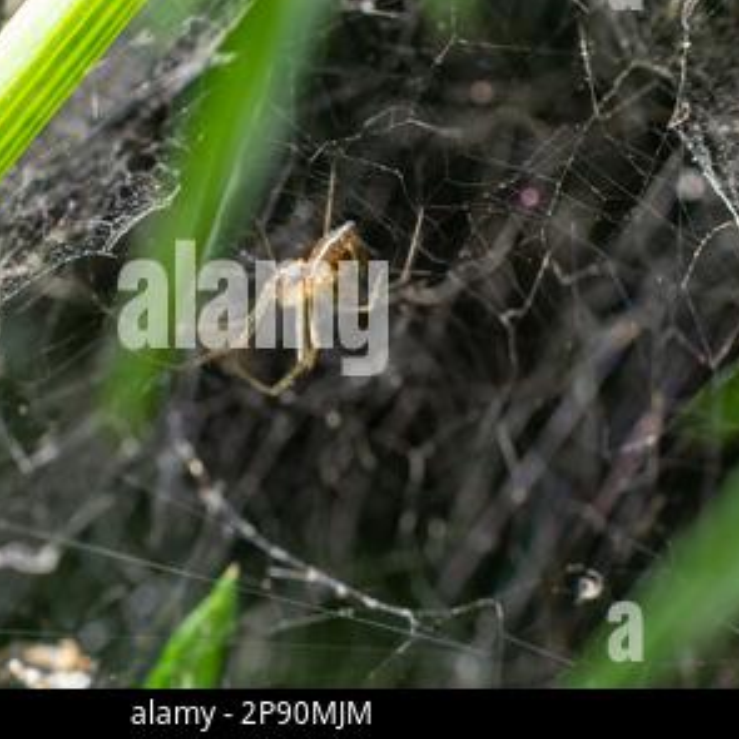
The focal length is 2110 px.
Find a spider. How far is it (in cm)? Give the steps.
Position in the image: (299, 299)
Endpoints: (251, 384), (334, 176)
Size in the image = √((334 - 251)² + (384 - 176)²) = 224 px
Physical size ≈ 1.4 cm
Distance = focal length · physical size / size in the image = 2110 · 1.4 / 224 = 13.2 cm
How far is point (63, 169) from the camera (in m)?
0.145
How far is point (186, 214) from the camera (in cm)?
13.3
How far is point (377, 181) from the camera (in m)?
0.128
